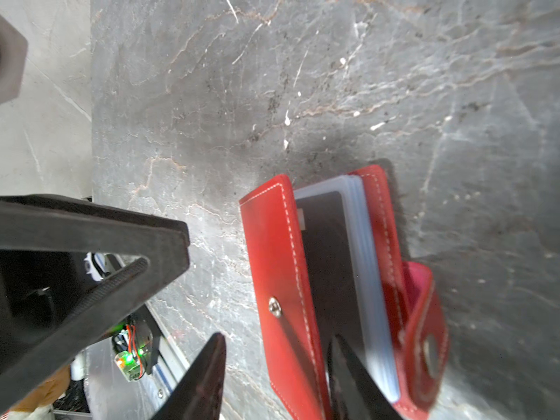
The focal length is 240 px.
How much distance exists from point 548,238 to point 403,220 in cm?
4.2

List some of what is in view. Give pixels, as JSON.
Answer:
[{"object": "dark credit card", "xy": [330, 261]}, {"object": "clear sleeves", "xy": [368, 261]}]

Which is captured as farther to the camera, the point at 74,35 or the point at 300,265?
the point at 74,35

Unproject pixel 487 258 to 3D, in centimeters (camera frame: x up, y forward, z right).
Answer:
(-1.6, 8.7, 7.6)

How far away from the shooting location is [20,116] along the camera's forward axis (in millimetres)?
432

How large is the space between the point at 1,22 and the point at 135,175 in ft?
0.73

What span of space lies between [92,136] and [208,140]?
0.37 metres

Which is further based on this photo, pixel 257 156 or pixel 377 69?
pixel 257 156

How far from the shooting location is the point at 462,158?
0.09 metres

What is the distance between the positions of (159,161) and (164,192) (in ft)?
0.11

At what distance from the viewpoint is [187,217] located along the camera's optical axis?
0.741 ft

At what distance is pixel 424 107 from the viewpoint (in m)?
0.10

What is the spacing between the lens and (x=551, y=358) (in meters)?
0.08

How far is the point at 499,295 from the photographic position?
85mm

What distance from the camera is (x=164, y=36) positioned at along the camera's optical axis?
0.23m

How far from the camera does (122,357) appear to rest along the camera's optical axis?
1.044ft

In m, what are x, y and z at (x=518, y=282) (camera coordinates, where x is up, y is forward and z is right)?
(-0.024, 0.082, 0.082)

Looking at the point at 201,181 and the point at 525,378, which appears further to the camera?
the point at 201,181
